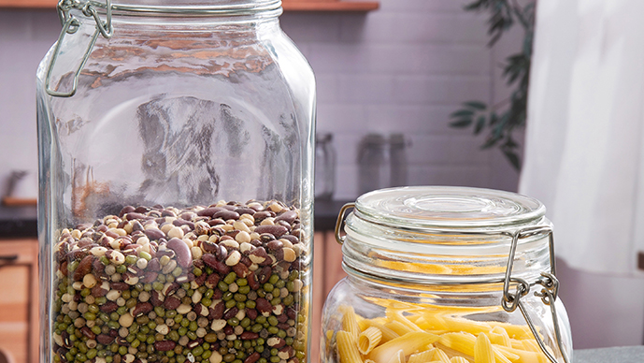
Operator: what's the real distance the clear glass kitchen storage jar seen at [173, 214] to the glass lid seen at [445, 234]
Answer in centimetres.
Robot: ~13.1 centimetres.
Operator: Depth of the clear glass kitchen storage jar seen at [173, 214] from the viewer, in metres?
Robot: ~0.700 metres.
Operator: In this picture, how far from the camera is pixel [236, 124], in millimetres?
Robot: ~699 millimetres.
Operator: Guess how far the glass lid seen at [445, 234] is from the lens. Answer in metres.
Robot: ~0.686 metres.
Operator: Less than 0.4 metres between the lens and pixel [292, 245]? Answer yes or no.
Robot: No.
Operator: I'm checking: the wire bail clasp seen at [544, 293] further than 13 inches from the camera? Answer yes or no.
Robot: Yes.
